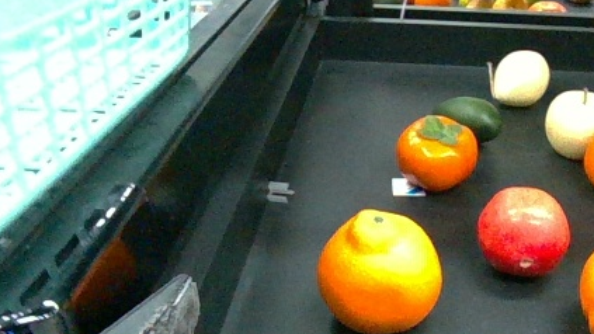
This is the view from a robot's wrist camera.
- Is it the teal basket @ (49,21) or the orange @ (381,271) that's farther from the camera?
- The orange.
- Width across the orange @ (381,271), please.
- Approx. 9 cm.
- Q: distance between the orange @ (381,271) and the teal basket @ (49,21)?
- Approx. 25 cm.
